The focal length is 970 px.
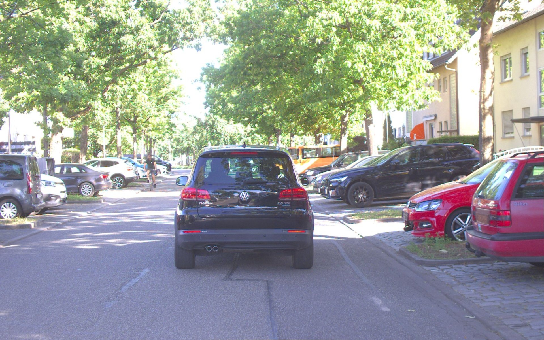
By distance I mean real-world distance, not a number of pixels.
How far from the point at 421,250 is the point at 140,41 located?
27838 millimetres

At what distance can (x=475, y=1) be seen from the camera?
73.9ft

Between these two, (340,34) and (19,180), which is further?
(340,34)

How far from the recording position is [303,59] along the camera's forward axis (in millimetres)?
41965

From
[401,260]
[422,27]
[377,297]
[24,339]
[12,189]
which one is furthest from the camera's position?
[422,27]

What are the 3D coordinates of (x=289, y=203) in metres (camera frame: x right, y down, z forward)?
(0.24, 0.44, 11.89)

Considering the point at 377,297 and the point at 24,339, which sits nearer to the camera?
the point at 24,339

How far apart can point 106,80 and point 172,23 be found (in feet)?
12.8

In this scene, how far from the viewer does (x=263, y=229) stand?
11.9 meters

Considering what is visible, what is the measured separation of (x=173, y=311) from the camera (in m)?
9.88

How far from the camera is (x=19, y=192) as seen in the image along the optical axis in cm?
2542

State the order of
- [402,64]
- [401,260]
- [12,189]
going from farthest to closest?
[402,64] → [12,189] → [401,260]

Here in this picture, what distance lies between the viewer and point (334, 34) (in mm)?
38144

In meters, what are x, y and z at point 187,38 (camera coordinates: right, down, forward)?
(-3.73, -5.76, 43.82)

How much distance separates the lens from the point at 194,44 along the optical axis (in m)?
43.7

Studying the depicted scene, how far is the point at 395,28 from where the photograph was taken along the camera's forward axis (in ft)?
138

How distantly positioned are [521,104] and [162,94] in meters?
26.5

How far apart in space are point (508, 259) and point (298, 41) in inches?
1245

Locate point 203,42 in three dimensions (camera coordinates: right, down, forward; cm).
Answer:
(-323, -590, 4665)

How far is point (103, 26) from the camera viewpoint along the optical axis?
1684 inches

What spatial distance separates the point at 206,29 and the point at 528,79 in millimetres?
15708

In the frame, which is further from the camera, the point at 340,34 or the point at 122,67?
the point at 122,67

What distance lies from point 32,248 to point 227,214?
27.5 ft
